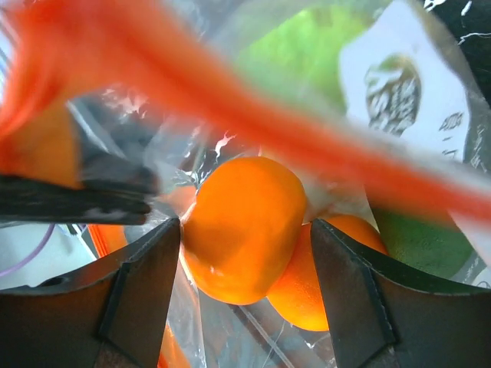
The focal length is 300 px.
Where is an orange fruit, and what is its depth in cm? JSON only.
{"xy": [241, 229], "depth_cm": 14.4}
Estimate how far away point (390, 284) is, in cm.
7.2
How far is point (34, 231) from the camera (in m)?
0.454
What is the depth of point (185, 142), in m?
0.332
